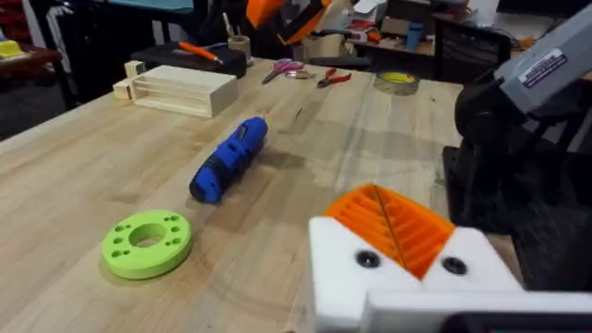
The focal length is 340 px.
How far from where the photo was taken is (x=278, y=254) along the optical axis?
1.212ft

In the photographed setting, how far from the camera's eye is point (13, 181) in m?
0.46

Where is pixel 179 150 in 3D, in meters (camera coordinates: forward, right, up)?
(0.547, -0.185, 0.032)

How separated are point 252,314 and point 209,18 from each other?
1.48 metres

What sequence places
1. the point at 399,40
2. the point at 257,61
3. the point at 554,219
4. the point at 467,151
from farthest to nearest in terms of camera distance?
the point at 399,40 → the point at 554,219 → the point at 257,61 → the point at 467,151

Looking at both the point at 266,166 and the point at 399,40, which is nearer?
the point at 266,166

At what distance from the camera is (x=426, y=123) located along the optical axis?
0.67 m

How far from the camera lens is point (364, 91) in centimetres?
81.4

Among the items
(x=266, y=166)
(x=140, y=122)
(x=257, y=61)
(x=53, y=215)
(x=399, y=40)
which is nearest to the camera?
(x=53, y=215)

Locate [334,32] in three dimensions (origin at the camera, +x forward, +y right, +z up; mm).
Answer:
(1599, 194, 651)

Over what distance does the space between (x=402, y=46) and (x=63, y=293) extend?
1866 mm

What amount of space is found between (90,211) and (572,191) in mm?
2104

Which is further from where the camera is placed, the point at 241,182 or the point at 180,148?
the point at 180,148

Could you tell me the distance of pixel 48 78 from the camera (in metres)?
3.13

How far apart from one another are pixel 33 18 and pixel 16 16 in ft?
0.68

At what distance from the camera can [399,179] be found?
0.50 m

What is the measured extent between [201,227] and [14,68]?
4.251 feet

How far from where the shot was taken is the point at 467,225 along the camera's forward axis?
1.350 feet

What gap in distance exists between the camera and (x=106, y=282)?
13.04 inches

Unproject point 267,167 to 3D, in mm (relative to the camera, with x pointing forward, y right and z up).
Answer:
(515, -39, 3)

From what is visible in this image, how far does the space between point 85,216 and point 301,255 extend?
0.27 m

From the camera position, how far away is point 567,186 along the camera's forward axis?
5.713ft

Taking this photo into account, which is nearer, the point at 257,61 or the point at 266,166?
the point at 266,166
